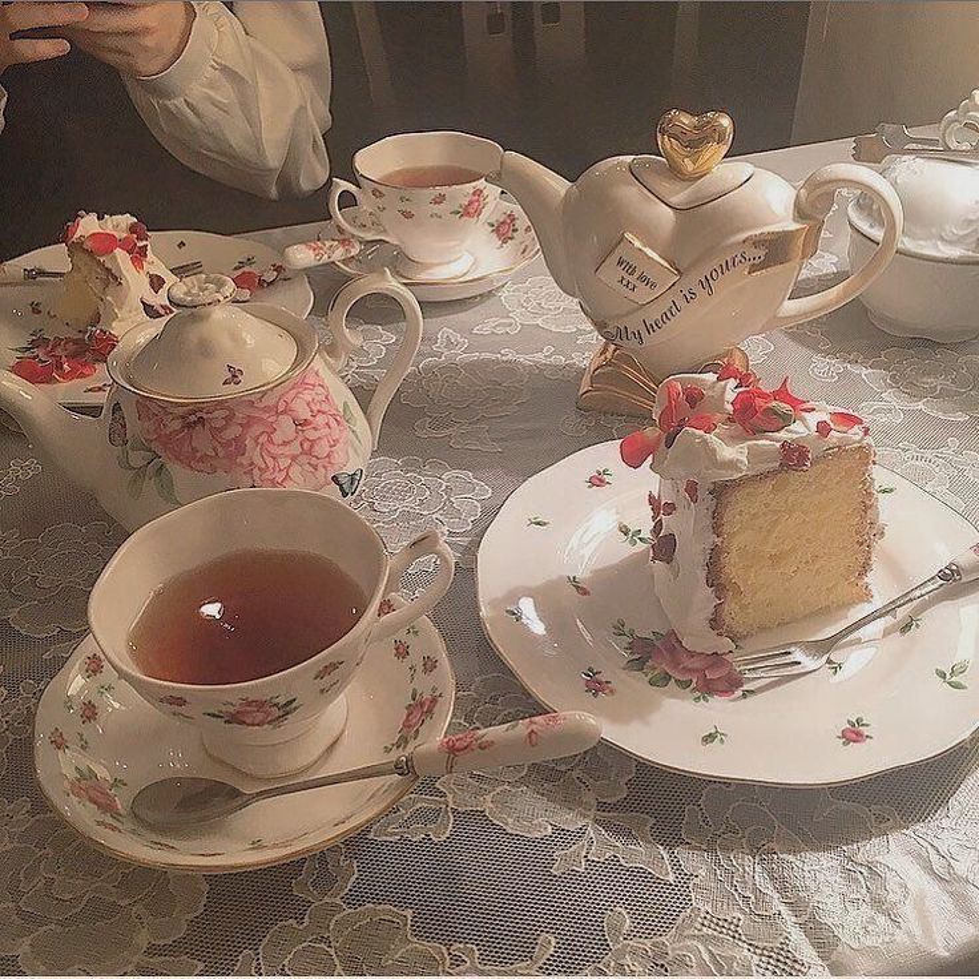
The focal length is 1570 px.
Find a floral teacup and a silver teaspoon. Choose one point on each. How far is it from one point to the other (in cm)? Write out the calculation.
Floral teacup: at (293, 692), depth: about 53.3 cm
Silver teaspoon: at (414, 762), depth: about 53.9 cm
Gap across the image: about 4.8 cm
Depth gap = 53.9 - 53.3 = 0.6 cm
Distance = sqrt(gap across the image^2 + depth gap^2) = sqrt(4.8^2 + 0.6^2) = 4.8 cm
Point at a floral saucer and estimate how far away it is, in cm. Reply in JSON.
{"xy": [158, 746], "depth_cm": 58.2}
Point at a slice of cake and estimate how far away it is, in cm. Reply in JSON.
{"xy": [754, 506], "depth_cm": 60.2}
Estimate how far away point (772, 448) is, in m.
0.592
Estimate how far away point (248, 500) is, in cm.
58.9
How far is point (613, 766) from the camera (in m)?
0.578
